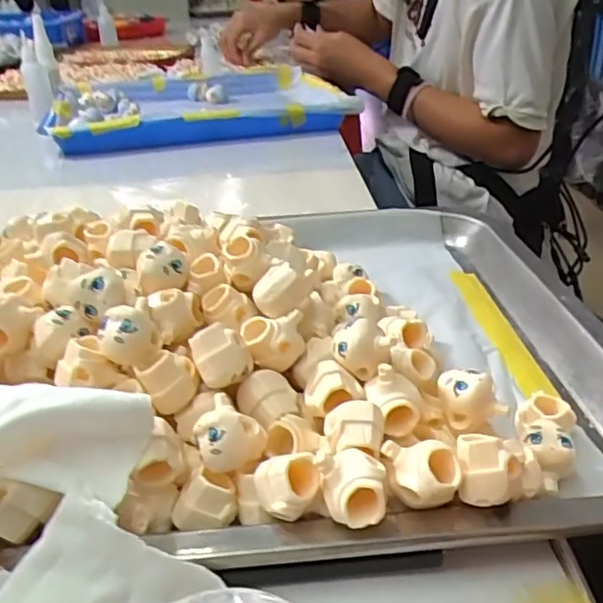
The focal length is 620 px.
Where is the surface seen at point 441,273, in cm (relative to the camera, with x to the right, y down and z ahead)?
(8.3, -1.7, 36.9)

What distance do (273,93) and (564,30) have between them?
398 millimetres

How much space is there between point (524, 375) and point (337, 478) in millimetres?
134

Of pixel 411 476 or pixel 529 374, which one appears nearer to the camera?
pixel 411 476

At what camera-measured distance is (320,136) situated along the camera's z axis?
0.669 metres

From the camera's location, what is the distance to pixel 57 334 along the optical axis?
22.2cm

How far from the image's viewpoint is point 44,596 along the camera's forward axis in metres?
0.169

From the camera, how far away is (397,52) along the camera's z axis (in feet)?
3.283

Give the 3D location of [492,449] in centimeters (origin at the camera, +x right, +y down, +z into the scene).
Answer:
(5.7, 4.5, 18.7)

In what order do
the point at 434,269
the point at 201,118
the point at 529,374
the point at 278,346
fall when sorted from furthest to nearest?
the point at 201,118
the point at 434,269
the point at 529,374
the point at 278,346

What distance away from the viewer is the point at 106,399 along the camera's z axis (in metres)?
0.184

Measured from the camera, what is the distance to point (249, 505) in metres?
0.201

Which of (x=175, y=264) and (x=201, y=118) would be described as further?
(x=201, y=118)

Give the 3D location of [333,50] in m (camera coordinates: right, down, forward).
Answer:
(0.045, -0.351, 0.872)

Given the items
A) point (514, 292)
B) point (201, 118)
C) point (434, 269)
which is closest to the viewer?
point (514, 292)

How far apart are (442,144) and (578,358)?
2.182 feet

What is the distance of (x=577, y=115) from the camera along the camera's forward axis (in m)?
2.333

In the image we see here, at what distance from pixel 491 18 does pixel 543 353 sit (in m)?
0.575

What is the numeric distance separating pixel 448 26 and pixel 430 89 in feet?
0.278

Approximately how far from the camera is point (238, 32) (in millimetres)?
1035

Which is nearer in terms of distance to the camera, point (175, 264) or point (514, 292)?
point (175, 264)

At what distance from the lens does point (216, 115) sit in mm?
633

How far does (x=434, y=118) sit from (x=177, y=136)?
1.241 feet
